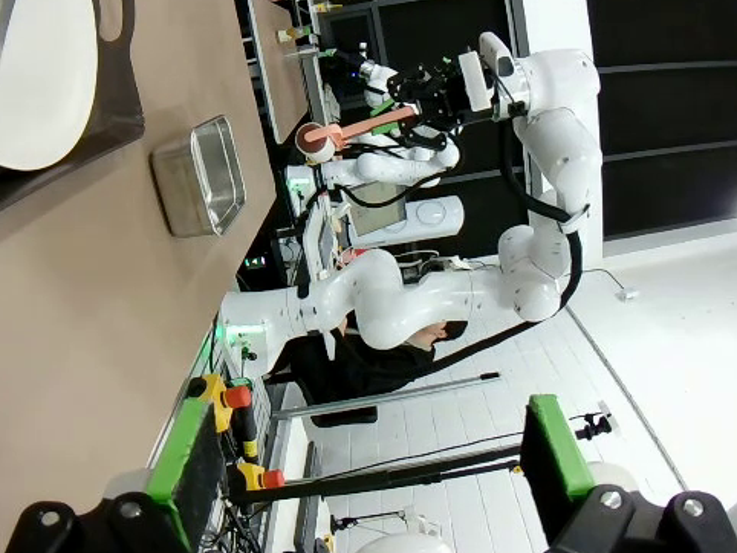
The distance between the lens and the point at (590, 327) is 412 cm.
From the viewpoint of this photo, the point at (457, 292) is 105 cm away.
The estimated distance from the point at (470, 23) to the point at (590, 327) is 282 cm.
